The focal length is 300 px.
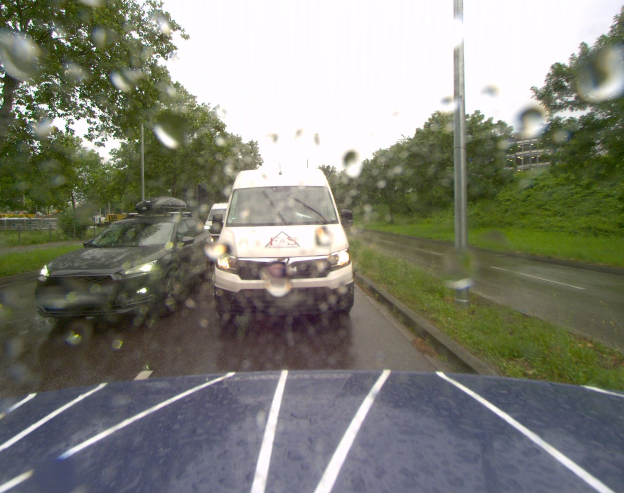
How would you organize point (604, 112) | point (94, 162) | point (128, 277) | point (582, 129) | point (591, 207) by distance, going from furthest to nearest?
point (94, 162), point (591, 207), point (582, 129), point (604, 112), point (128, 277)

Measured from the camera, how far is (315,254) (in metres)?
4.05

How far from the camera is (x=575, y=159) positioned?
13.5 m

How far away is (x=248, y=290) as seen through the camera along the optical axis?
12.3 ft

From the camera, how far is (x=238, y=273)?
3974mm

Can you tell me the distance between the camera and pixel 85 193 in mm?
38081

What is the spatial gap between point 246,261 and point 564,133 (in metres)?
12.4

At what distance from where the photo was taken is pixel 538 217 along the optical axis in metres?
23.1

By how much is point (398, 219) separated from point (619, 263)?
33822 millimetres

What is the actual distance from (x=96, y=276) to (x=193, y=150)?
68.1 ft

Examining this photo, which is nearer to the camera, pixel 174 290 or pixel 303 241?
pixel 303 241

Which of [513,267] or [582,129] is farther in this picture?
[513,267]

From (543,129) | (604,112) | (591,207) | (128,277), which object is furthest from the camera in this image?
(591,207)

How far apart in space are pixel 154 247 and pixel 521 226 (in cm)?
2370

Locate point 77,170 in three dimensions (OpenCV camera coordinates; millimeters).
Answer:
(-10454, -3329, 12231)

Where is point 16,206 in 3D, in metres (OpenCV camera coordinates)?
(-25.47, -3.34, 23.43)

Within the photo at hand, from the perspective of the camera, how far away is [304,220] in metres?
5.02

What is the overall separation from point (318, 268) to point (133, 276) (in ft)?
8.65

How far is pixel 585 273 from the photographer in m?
10.6

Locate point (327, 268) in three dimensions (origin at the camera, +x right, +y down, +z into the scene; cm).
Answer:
(16, 27, 390)

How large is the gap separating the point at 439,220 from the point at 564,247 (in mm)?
19290

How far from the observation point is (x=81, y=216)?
23682 mm

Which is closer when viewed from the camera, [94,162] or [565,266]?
[565,266]
